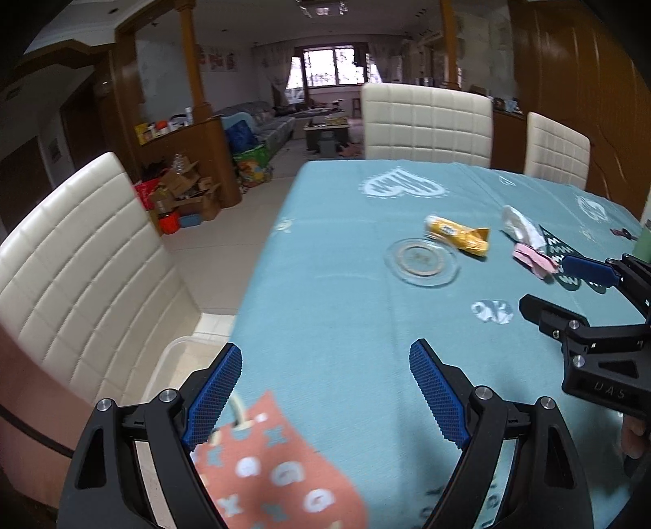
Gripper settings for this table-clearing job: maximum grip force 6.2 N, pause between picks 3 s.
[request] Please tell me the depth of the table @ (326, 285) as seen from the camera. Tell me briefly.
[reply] The table @ (326, 285) sits about 10.2 inches away.
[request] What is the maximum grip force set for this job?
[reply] The maximum grip force is set to 6.2 N.
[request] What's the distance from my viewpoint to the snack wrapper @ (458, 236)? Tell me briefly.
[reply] I'd say 10.7 inches.
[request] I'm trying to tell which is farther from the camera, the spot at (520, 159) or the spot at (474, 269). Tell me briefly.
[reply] The more distant is the spot at (520, 159).
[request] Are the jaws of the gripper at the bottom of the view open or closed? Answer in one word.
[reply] Open
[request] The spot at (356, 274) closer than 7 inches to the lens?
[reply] No.
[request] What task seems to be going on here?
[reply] Grippers seem to be about to tidy up small items and wrappers from a dining table.
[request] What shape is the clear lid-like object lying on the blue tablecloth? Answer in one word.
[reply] Round
